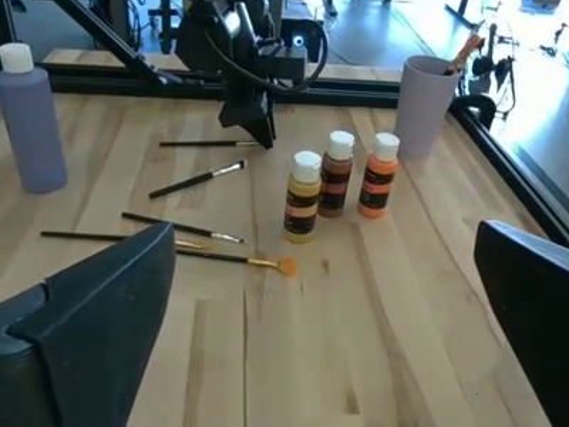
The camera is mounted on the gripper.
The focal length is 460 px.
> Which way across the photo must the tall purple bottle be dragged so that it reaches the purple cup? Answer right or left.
right
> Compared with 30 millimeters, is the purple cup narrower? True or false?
False.
